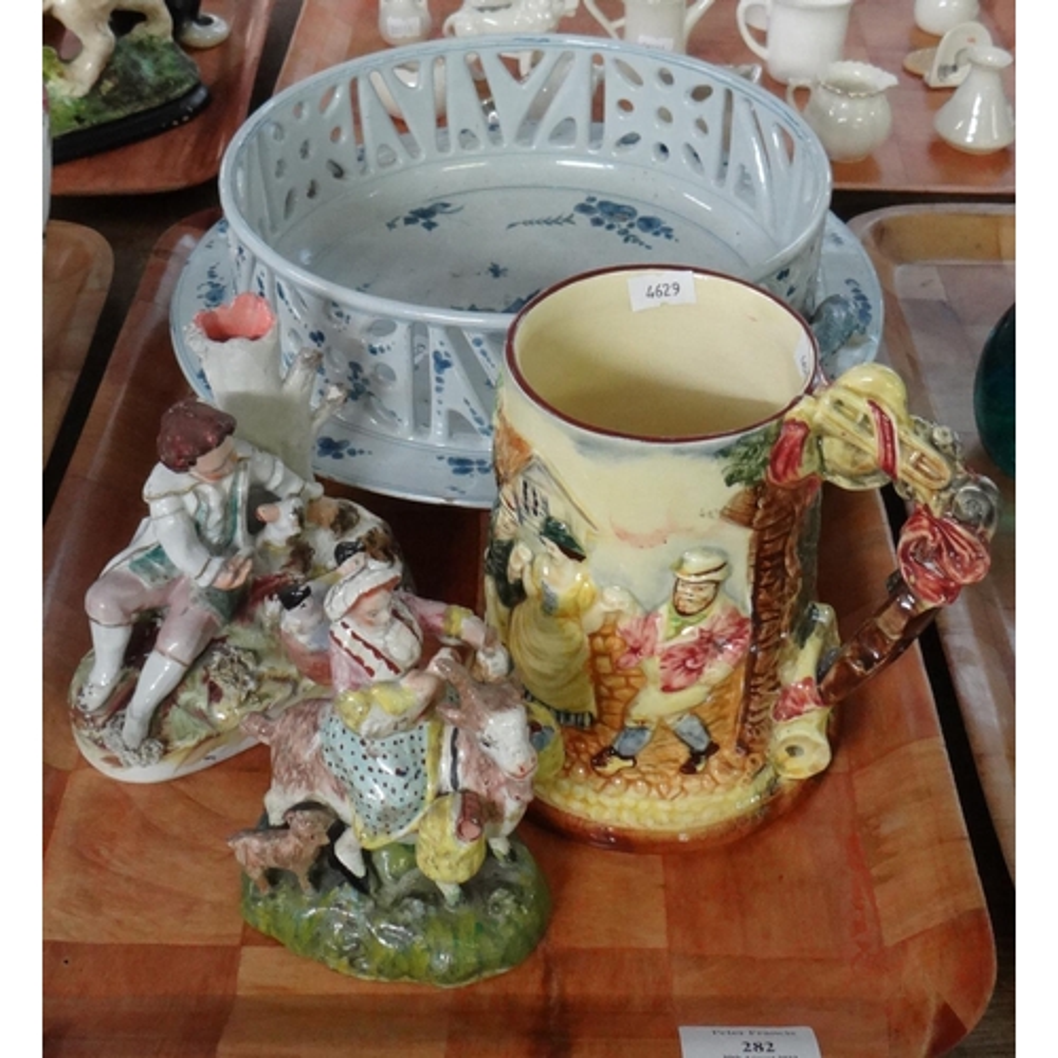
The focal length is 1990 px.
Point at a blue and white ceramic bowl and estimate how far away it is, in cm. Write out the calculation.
Position in the image: (500, 206)
Endpoints: (233, 261), (817, 142)
Size in pixels = sqrt((817 - 233)**2 + (261 - 142)**2) = 596 px
Physical size ~ 23.0 cm
Depth = focal length * physical size / size in pixels = 1990 * 23.0 / 596 = 76.8 cm
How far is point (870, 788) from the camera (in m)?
0.603
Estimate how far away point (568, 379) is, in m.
0.564
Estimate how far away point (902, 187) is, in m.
0.871
